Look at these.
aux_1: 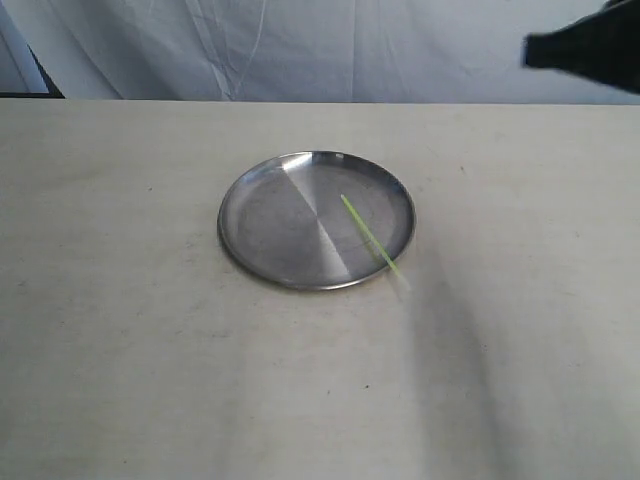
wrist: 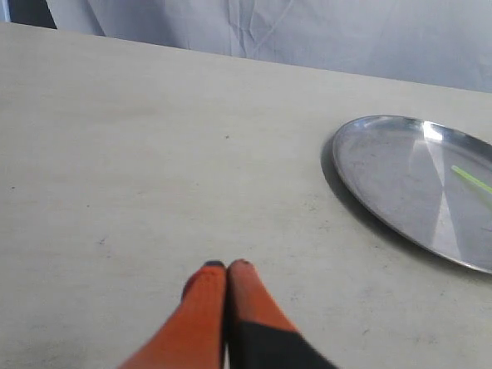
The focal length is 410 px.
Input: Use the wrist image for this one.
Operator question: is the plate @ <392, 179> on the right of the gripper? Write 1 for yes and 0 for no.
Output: 1
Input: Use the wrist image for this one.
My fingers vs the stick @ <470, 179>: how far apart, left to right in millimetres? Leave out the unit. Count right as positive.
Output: 250
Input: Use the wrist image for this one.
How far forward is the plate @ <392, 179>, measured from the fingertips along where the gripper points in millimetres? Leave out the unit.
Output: 272
